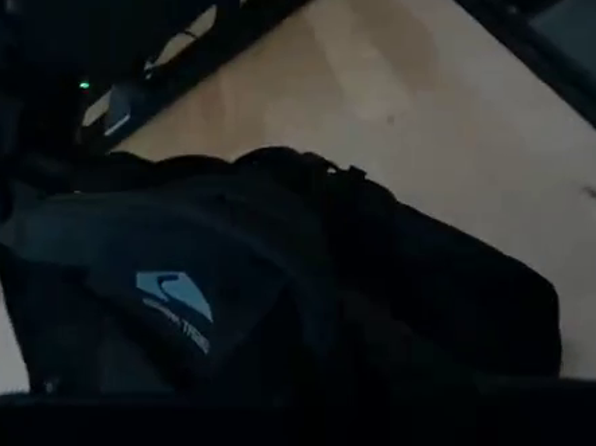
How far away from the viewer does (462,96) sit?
35.0 cm

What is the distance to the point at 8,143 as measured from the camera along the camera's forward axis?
0.23m

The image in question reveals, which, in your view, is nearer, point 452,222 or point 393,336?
point 393,336

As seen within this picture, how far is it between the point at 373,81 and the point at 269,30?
22.6 centimetres

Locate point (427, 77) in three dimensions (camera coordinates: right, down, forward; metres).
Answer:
(0.109, -0.124, 0.379)

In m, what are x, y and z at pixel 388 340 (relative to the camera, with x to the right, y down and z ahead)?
(0.014, 0.019, 0.071)

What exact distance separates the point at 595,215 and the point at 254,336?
26.2 cm

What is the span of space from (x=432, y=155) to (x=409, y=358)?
295 mm

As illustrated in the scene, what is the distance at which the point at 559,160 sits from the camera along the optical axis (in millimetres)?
288

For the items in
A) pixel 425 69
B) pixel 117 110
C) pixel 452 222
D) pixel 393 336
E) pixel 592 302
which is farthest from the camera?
pixel 117 110

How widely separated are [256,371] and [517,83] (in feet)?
1.12

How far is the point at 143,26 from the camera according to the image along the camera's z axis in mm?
211

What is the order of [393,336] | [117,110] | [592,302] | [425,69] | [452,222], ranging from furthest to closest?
[117,110]
[425,69]
[452,222]
[592,302]
[393,336]

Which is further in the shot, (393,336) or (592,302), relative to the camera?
(592,302)

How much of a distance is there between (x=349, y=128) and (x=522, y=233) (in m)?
0.18

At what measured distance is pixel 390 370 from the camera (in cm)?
6.2

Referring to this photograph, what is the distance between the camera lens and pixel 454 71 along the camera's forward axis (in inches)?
14.42

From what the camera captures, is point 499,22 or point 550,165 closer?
point 550,165

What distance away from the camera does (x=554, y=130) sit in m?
0.30

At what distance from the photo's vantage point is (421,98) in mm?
370

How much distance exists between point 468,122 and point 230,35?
0.38m

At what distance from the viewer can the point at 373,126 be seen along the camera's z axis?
1.257 ft

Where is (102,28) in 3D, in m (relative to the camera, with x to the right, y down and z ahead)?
(-0.095, -0.095, 0.204)
